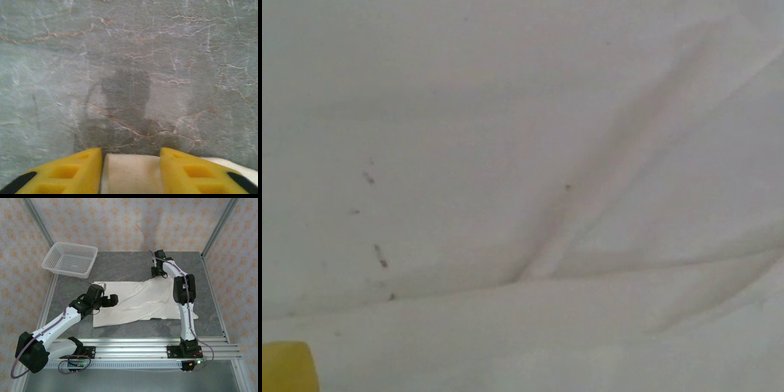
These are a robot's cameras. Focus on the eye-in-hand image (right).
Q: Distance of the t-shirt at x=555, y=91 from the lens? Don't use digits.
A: Twenty-four centimetres
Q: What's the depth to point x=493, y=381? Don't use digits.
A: Twenty-two centimetres
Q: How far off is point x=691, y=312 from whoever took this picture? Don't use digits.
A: Twenty-five centimetres
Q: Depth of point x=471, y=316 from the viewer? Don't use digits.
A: Twenty-two centimetres
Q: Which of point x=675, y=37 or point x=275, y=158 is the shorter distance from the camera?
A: Point x=275, y=158
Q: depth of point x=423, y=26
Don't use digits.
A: Twenty-three centimetres
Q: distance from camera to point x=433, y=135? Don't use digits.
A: Twenty-three centimetres
